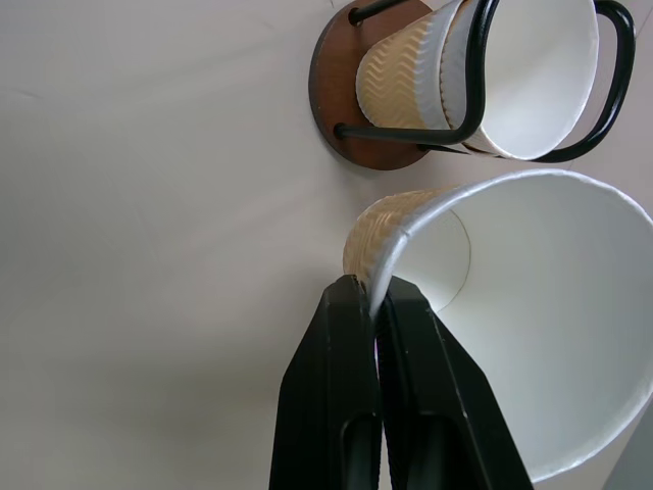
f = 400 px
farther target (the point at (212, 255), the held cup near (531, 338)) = the point at (212, 255)
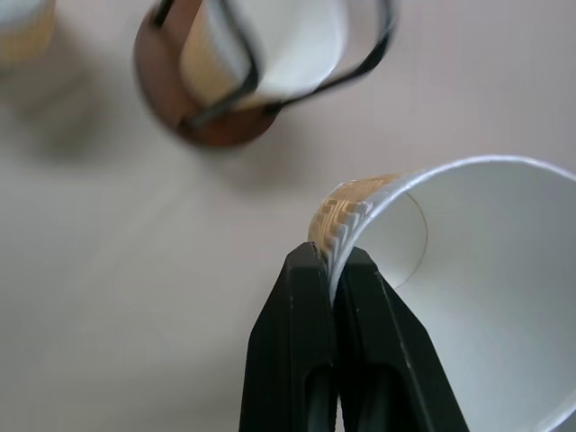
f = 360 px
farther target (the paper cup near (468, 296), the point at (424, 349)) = the paper cup near (468, 296)
